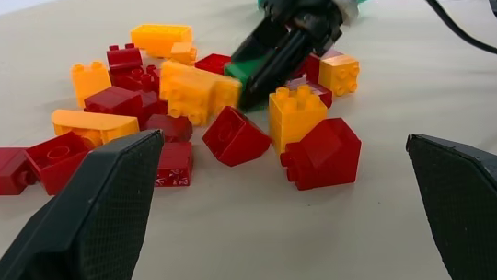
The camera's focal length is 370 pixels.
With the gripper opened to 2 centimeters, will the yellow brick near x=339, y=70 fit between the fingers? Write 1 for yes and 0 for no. 0
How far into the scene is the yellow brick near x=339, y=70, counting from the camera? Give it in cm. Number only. 32.0
